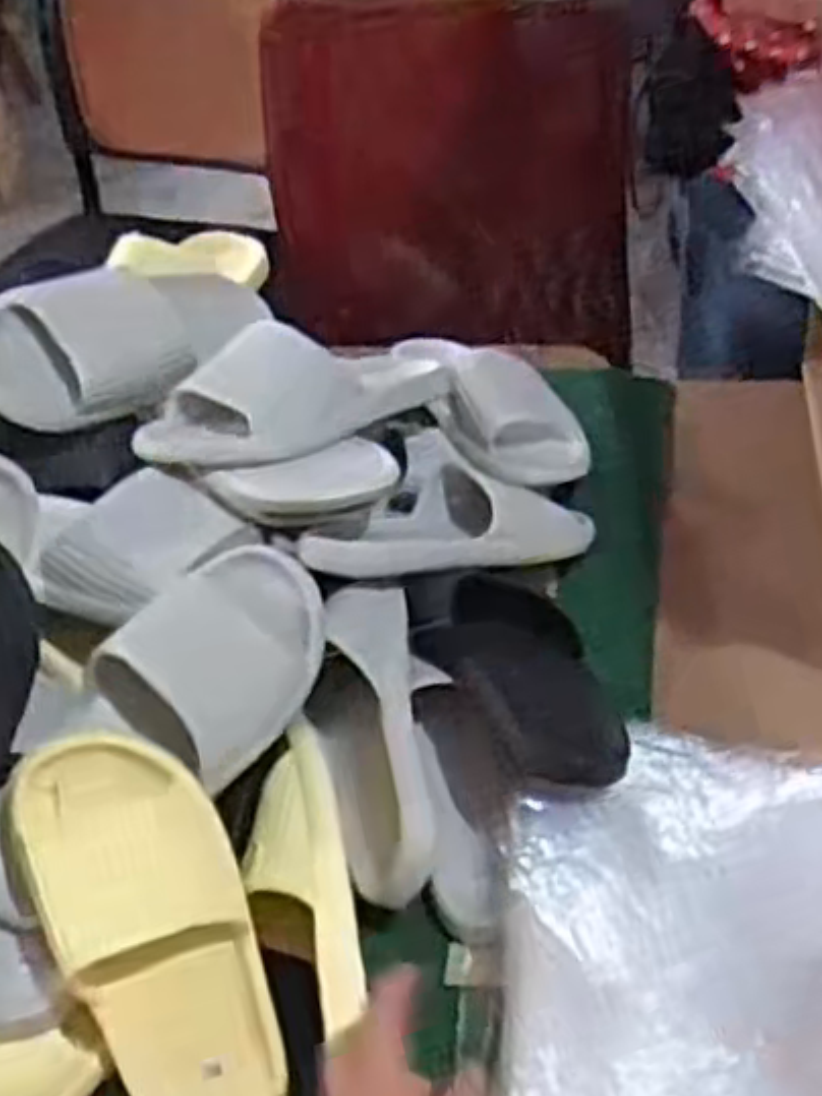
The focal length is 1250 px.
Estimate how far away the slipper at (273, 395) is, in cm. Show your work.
Edges: (134, 435), (446, 373)
Physical size across the line of sight ≈ 23.5 cm
Size in the image = sqrt((446 - 134)^2 + (435 - 373)^2) = 318 px
Depth = focal length * physical size / size in the image = 1250 * 23.5 / 318 = 92.4 cm
